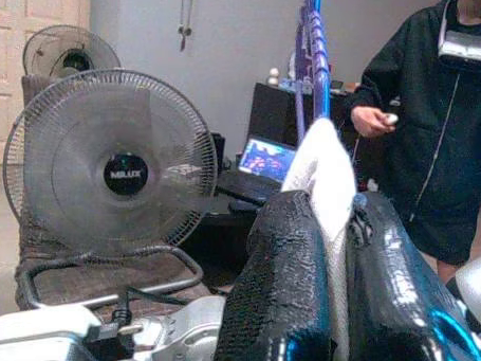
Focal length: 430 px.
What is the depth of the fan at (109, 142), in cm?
102.8
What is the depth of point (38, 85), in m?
1.161
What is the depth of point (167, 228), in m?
1.089
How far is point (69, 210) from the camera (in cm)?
96.7
